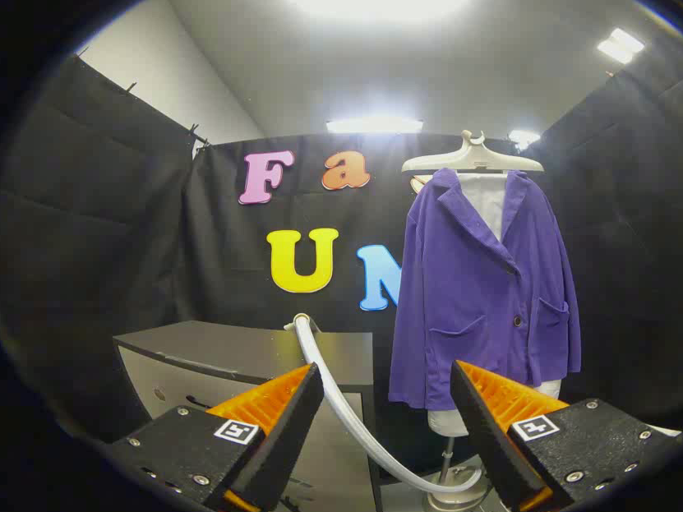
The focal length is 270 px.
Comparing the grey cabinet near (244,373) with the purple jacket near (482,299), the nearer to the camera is the grey cabinet.
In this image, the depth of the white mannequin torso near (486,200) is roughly 53.3 centimetres.
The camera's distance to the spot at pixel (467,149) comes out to 58.2 centimetres.
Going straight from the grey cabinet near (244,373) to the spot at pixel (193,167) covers 121.7 centimetres.
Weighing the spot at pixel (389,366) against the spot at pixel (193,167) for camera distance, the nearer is the spot at pixel (389,366).
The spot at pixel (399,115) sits 268.3 centimetres from the camera.
